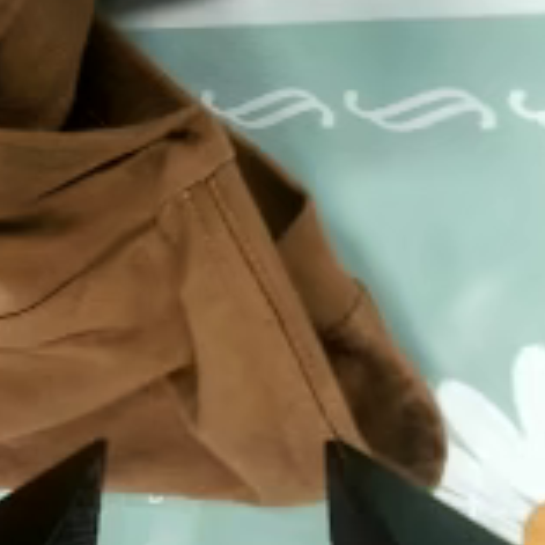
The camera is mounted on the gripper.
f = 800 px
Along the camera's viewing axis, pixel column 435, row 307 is 20.7 centimeters out.
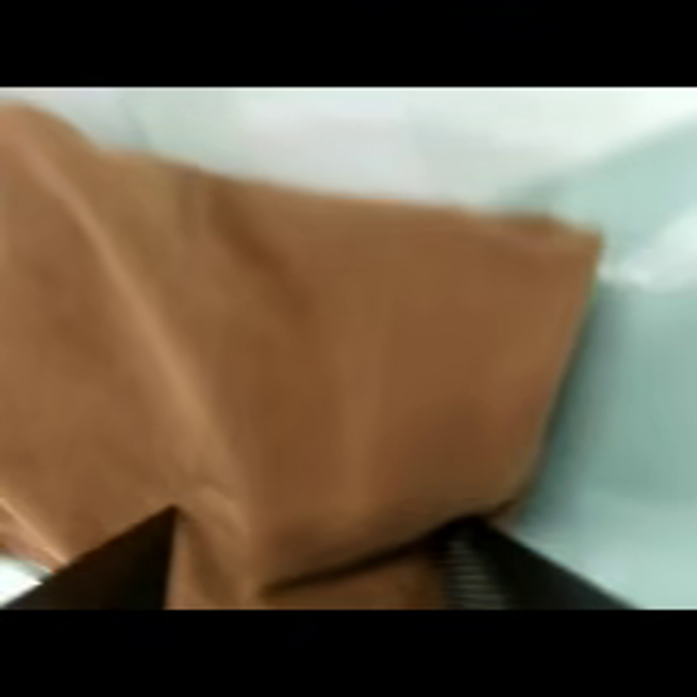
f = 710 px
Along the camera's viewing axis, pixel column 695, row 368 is 12.8 centimeters out.
